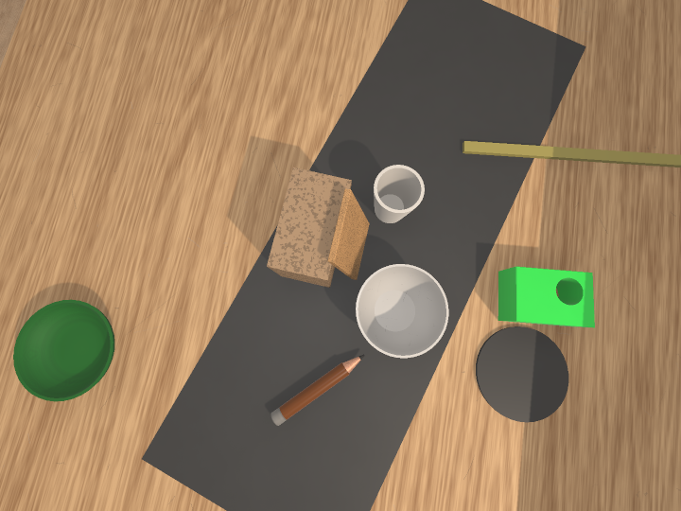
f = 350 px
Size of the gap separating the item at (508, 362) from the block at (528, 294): 0.2 in
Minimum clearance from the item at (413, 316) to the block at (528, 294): 2.7 in
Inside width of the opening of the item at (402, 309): 3.3 in
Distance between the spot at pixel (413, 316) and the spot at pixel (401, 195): 5.2 in
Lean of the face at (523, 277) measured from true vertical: 90 degrees
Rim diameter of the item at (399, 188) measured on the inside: 1.7 in
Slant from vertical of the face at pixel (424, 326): 34 degrees
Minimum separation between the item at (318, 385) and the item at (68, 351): 6.5 in
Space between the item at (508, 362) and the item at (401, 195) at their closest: 6.1 in
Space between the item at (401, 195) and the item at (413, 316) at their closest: 1.9 in
